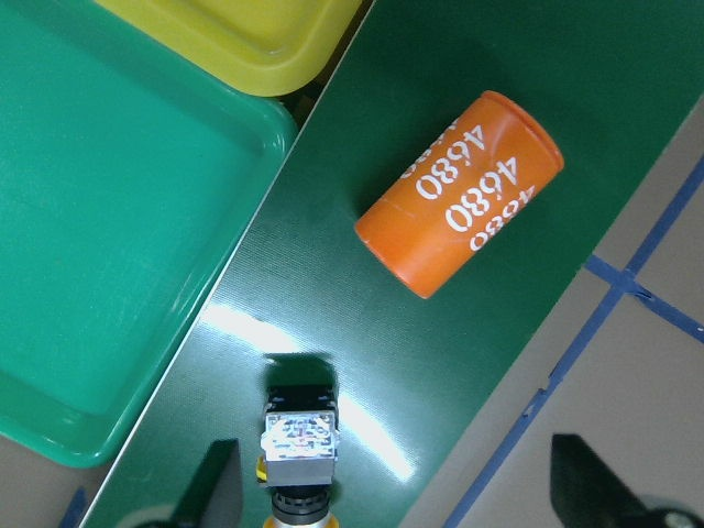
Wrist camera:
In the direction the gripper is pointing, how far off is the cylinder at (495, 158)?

Something like 0.05 metres.

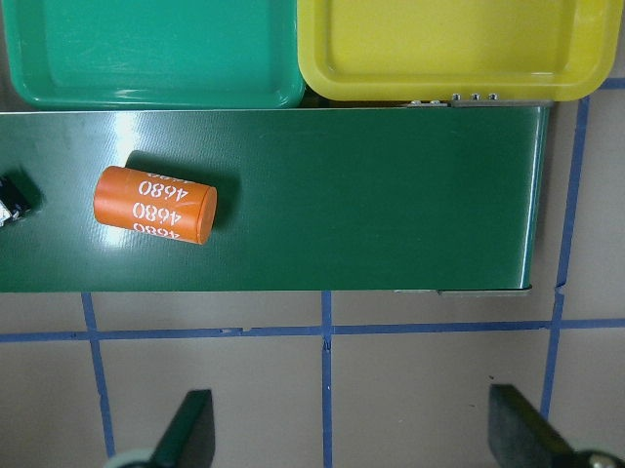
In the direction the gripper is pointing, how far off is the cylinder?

Something like 0.19 metres.

